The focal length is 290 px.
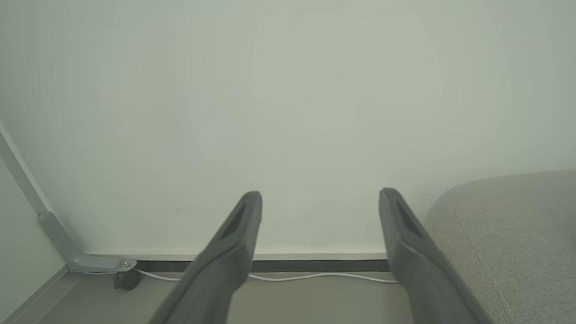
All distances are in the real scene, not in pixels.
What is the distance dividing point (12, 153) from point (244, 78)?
65.2 centimetres

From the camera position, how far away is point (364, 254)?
728 mm

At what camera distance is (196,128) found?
0.670 meters

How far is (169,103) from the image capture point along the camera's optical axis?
656mm

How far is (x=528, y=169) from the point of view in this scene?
55.2 cm

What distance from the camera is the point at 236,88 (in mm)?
610

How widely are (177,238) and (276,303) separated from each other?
0.337 meters

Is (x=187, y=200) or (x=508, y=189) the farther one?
(x=187, y=200)

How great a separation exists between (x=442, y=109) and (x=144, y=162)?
68.2 cm

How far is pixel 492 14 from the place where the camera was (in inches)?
17.92

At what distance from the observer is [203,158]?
2.304 ft

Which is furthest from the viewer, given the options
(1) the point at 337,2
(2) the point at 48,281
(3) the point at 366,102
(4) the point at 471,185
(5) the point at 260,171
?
(2) the point at 48,281

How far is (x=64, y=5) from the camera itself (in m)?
0.605

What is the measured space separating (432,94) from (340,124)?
18.4cm

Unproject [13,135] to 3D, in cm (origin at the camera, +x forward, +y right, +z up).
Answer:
(77.5, -68.8, 6.6)

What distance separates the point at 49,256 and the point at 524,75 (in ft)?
3.999

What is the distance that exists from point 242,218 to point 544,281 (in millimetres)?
311

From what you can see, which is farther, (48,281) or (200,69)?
(48,281)

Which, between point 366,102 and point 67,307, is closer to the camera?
point 366,102

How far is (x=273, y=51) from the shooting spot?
0.562 meters

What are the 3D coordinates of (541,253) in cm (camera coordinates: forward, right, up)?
(26.9, 26.0, -9.4)

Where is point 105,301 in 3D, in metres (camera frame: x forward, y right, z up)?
(0.833, -0.506, -0.388)

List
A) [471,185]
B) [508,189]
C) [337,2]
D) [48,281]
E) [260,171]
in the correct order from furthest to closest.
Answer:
[48,281] > [260,171] > [337,2] > [471,185] > [508,189]
